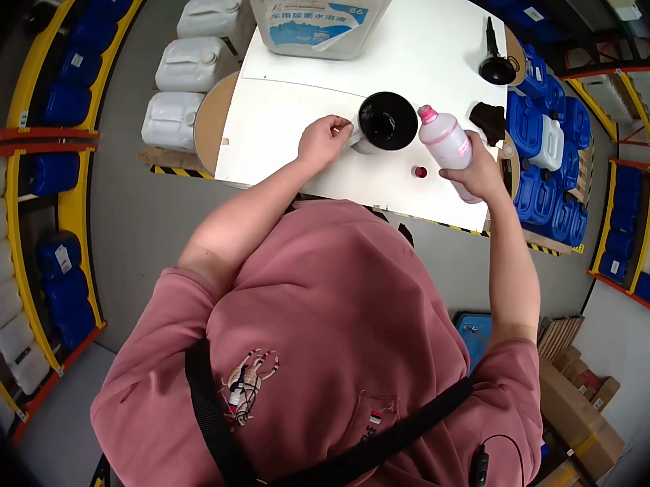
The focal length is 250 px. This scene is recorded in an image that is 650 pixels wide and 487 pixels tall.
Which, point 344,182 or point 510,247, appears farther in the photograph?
point 344,182

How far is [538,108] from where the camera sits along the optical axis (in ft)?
2.528

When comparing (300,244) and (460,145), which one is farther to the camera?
(460,145)

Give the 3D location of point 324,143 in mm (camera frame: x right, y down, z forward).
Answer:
(-3, -175, 415)

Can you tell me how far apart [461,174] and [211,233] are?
0.416m

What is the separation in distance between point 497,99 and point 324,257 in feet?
2.917

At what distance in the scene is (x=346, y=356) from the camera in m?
0.184

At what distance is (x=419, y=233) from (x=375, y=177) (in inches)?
40.54

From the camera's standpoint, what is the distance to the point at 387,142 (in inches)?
21.23

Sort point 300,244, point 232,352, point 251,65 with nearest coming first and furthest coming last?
point 232,352 → point 300,244 → point 251,65

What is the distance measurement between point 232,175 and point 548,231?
1.808 m

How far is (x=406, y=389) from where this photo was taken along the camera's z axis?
167 mm

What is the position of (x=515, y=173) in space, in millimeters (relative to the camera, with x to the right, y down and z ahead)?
(729, -270, 727)

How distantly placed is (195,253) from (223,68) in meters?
0.895

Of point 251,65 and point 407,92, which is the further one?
point 407,92

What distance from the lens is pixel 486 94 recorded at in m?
0.622

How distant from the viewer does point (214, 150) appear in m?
0.626

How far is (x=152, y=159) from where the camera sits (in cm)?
115.0

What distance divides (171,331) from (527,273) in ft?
1.481

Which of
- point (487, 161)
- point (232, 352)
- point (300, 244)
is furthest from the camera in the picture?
point (487, 161)

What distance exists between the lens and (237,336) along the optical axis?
0.172 meters

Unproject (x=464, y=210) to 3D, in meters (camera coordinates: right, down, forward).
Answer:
(0.467, -0.109, 0.740)

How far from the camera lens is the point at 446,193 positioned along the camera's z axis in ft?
2.343
